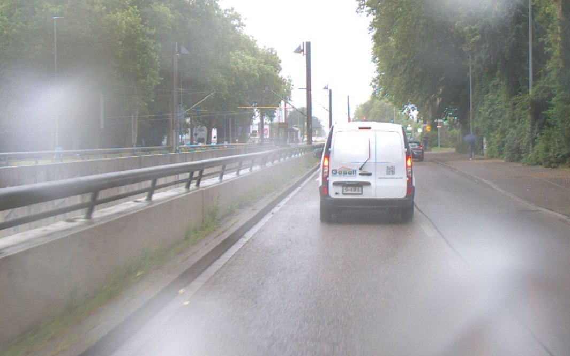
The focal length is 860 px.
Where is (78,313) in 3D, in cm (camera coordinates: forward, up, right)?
(674, -96, -154)

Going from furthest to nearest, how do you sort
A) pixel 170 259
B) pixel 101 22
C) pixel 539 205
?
1. pixel 101 22
2. pixel 539 205
3. pixel 170 259

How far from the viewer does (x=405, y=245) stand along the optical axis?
12.6 meters

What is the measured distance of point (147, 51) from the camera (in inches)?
3167

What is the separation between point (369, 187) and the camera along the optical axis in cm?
1489

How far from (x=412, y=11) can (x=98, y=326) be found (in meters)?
60.4

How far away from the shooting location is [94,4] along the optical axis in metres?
71.5

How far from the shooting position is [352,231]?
14.7m

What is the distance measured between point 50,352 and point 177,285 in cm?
292

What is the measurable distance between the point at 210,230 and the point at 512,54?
127 ft

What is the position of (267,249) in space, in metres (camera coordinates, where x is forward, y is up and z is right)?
(12.13, -0.94, -0.23)

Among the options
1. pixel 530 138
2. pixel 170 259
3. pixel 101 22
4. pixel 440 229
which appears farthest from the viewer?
pixel 101 22

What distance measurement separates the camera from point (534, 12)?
1931 inches

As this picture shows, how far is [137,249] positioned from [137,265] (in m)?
0.28

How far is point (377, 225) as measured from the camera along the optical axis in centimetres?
1495

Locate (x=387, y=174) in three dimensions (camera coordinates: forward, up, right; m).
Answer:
(14.89, 0.05, 1.77)

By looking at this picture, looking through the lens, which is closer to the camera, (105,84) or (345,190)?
(345,190)

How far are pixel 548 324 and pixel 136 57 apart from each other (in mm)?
76644

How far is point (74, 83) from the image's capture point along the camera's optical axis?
69.2 meters

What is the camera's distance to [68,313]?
262 inches

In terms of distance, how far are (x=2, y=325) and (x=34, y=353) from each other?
0.84 feet

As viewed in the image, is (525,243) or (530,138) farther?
(530,138)
